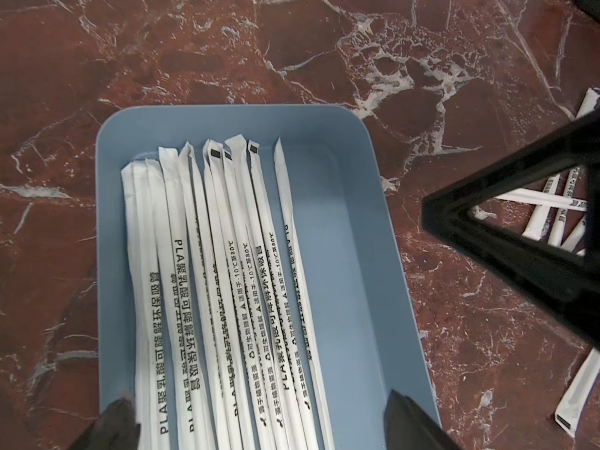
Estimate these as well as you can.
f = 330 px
Q1. how far the grey-blue storage box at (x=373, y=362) from gripper fingers
Round it. Tell me briefly.
A1. 0.16 meters in a straight line.

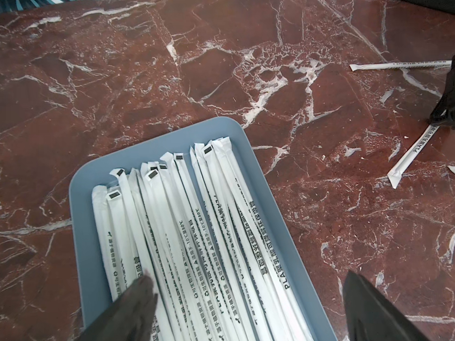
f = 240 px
Q2. how far the shallow grey-blue plastic tray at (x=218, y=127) from gripper fingers
Round it. Tell me briefly.
A2. 0.21 meters in a straight line.

